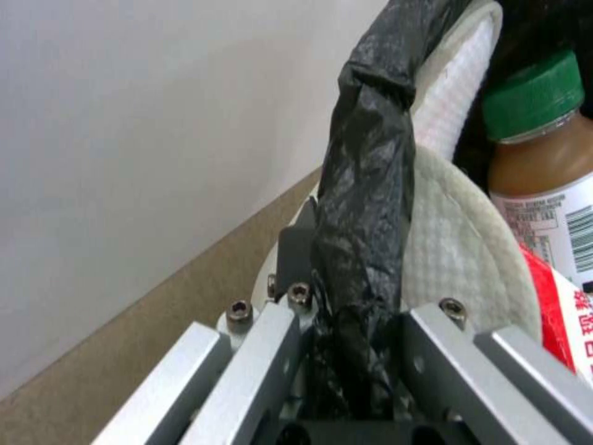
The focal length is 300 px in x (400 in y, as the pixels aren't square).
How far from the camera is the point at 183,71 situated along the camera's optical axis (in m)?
0.334

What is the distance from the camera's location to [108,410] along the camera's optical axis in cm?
36.8

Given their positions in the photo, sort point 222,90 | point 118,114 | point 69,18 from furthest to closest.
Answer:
point 222,90
point 118,114
point 69,18

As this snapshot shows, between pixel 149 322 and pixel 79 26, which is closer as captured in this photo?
pixel 79 26

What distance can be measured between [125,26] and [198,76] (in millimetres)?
84

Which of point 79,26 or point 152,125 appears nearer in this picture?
point 79,26

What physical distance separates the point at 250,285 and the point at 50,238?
10.09 inches

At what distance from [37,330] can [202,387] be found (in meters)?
0.378

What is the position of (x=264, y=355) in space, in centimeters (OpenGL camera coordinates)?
(-0.8, -2.5, -7.7)

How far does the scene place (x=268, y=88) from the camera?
0.426m

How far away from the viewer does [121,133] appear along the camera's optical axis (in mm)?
316

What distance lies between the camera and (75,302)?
35.8 centimetres

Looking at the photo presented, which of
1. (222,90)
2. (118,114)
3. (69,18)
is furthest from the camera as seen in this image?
(222,90)

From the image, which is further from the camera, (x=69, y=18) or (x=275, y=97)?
(x=275, y=97)

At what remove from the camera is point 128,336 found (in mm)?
403

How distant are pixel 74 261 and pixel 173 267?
12.5 centimetres

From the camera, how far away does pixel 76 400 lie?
363 mm

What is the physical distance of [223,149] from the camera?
0.418m

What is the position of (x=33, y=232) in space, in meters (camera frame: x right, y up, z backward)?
(-0.260, -0.007, -0.297)

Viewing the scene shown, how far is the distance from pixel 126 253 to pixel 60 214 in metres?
0.085

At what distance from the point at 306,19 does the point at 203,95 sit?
168 mm

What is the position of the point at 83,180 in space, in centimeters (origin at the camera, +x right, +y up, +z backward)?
(-21.8, 3.3, -30.9)

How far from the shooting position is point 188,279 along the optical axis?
1.480ft
